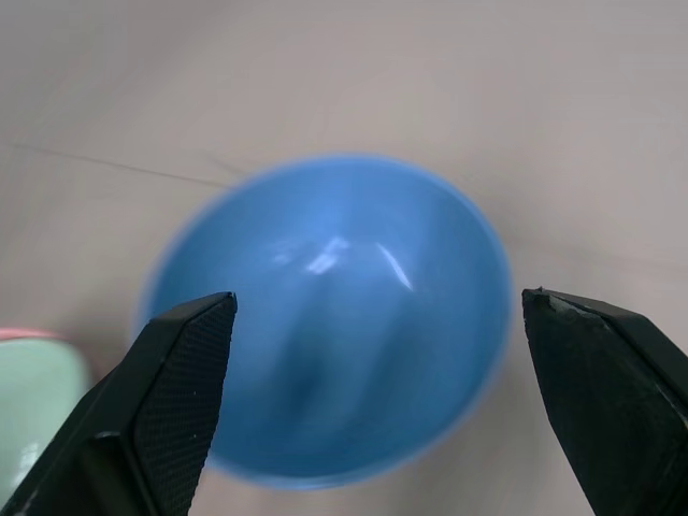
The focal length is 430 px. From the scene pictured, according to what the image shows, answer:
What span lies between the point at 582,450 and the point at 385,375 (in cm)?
11.9

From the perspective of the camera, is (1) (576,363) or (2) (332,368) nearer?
(1) (576,363)

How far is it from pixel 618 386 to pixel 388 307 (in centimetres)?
14.2

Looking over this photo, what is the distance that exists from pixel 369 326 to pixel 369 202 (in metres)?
0.06

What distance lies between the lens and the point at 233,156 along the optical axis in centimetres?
30.3

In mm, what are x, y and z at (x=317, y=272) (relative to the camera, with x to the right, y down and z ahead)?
(-11, 8, 217)

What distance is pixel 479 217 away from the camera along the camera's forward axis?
0.18 metres

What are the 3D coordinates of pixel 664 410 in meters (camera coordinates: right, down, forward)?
(0.045, 0.021, 0.058)

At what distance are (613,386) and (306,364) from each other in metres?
0.15

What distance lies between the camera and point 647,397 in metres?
0.06

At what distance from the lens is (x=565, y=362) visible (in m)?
0.08

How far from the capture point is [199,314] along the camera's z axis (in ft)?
0.27

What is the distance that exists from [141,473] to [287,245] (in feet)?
0.52

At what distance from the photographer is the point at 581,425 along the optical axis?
0.245ft

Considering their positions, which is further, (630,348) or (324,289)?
(324,289)

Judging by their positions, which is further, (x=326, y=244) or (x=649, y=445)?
(x=326, y=244)

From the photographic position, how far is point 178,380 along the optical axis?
6.9cm

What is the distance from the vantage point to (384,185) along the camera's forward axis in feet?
0.66

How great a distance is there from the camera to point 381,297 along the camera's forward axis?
209 millimetres

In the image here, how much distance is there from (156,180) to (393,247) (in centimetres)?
19.0

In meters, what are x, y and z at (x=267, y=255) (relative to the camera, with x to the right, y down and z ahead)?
(-0.036, -0.001, 0.213)
